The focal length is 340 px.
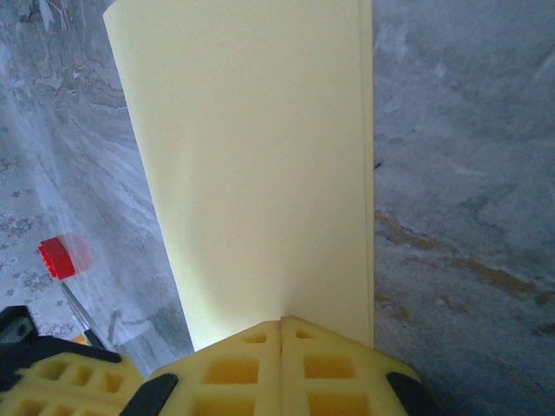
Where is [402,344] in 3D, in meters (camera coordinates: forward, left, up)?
(0.065, -0.024, -0.026)

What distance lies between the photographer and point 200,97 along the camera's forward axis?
8.8cm

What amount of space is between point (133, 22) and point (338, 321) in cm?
10.4

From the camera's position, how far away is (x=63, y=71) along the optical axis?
17.8 centimetres

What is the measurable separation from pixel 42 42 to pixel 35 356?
0.17 m

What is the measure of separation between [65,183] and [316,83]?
287mm

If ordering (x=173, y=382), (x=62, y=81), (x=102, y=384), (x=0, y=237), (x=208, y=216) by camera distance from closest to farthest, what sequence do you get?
(x=173, y=382)
(x=208, y=216)
(x=102, y=384)
(x=62, y=81)
(x=0, y=237)

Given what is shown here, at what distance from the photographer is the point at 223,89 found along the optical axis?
0.264 ft

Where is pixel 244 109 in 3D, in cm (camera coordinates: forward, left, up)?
(7.7, 0.8, 2.2)

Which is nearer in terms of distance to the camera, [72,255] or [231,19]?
[231,19]

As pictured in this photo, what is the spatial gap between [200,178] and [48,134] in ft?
0.75

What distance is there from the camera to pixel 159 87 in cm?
10.3

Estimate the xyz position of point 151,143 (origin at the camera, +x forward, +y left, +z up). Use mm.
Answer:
(122, 46, 23)

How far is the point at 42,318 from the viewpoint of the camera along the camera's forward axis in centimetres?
66.3

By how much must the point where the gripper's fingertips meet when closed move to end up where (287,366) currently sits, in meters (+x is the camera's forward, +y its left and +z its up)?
(-0.027, -0.001, 0.004)

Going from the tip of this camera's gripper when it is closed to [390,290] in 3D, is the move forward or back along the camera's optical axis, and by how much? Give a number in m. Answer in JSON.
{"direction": "back", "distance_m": 0.030}

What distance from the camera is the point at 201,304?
0.14m

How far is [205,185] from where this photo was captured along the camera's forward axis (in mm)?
102

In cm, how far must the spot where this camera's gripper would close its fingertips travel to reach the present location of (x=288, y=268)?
2.3

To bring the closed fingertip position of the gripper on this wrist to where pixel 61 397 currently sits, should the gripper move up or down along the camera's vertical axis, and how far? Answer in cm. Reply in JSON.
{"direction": "down", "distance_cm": 4.1}

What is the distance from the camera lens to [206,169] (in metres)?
0.10

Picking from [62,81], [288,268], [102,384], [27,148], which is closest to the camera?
[288,268]

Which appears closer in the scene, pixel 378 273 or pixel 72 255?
pixel 378 273

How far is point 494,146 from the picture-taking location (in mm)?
43

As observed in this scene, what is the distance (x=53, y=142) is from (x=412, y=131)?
0.29 metres

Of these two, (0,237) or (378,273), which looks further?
(0,237)

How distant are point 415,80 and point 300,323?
2.44 inches
